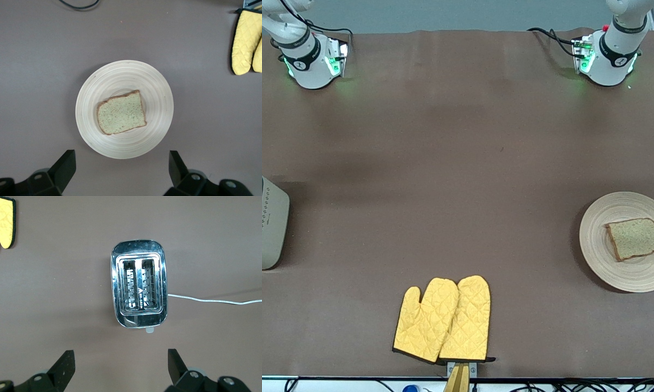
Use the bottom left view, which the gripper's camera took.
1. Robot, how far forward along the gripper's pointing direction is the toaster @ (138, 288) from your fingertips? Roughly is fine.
29 centimeters
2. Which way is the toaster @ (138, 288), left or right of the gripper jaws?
Right
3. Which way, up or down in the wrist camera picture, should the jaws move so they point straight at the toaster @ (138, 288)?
Up
